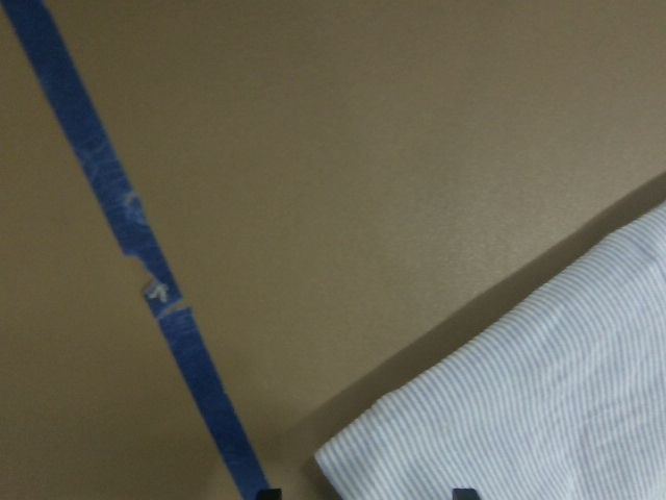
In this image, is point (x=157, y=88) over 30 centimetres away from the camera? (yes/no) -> no
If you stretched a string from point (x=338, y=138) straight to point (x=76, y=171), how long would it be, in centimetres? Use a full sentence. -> As the crow flies, point (x=338, y=138) to point (x=76, y=171) is 7.9 centimetres.
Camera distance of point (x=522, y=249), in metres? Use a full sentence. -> From the lens, point (x=522, y=249) is about 0.190 metres away.
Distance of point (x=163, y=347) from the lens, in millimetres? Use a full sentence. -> The estimated depth of point (x=163, y=347) from the camera is 151 millimetres.
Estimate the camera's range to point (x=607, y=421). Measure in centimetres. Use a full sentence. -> Point (x=607, y=421) has a depth from the camera of 19.9 centimetres.
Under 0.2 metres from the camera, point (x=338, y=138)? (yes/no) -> yes
